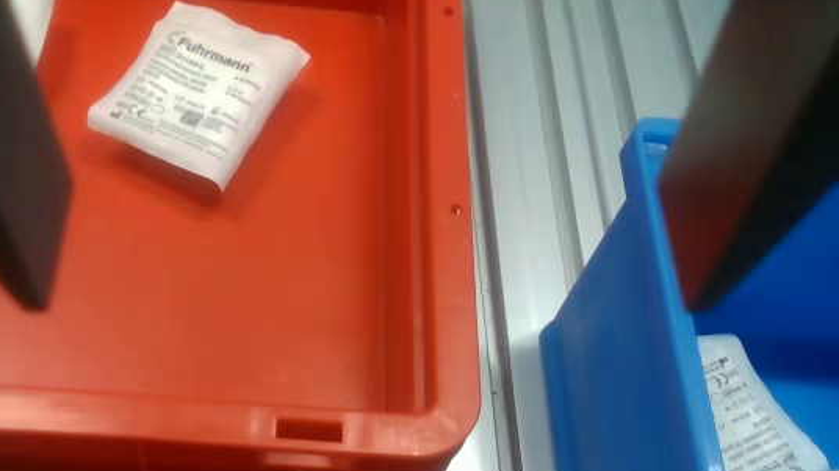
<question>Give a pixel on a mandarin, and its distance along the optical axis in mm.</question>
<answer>Not in this picture.</answer>
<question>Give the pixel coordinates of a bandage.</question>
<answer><199, 89></answer>
